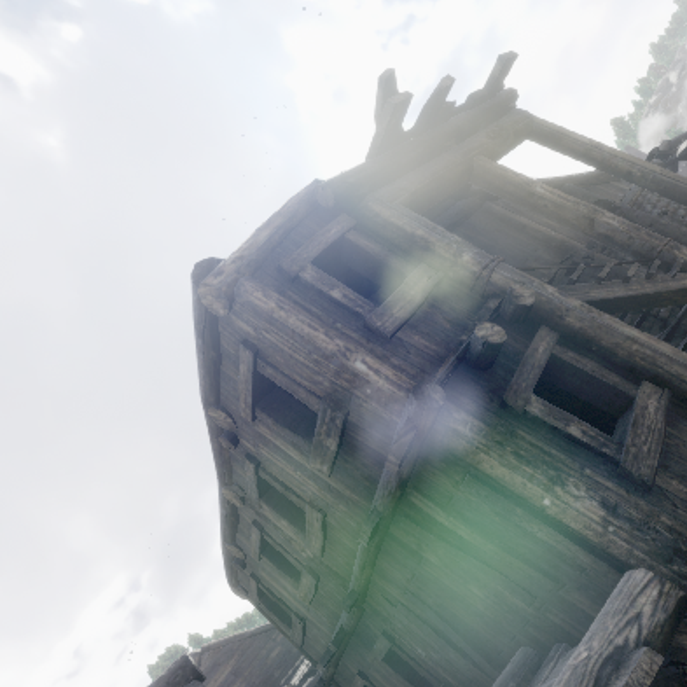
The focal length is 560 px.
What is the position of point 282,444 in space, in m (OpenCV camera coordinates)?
(-0.74, 1.28, 7.23)

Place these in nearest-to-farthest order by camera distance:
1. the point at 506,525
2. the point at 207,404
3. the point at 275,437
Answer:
the point at 506,525
the point at 275,437
the point at 207,404

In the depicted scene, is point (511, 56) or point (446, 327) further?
point (511, 56)

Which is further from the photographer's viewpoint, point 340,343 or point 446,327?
point 446,327

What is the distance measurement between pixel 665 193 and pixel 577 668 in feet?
26.8

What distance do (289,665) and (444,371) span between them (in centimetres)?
1878

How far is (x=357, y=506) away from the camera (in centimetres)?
685

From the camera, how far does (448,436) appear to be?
499cm

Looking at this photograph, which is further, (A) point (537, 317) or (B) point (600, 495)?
(A) point (537, 317)

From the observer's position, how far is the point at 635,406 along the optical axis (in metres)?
5.31

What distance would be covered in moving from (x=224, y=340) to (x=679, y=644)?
5237 mm

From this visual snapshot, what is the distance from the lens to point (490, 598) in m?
6.02

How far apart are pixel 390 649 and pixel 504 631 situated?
12.4 ft

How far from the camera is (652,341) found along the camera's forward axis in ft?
18.8

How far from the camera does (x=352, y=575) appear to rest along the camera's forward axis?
314 inches

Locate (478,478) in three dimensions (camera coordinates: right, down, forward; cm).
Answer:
(124, 123, 500)

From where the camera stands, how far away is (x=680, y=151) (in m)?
15.5

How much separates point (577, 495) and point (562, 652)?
1.45m

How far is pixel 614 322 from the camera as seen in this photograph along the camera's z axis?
5.91m

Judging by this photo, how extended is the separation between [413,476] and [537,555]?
1.41m

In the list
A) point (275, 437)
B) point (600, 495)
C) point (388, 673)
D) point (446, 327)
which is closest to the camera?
point (600, 495)

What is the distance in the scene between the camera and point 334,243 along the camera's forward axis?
6.74 m

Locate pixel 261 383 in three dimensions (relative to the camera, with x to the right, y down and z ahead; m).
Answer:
(-0.94, 0.47, 6.79)
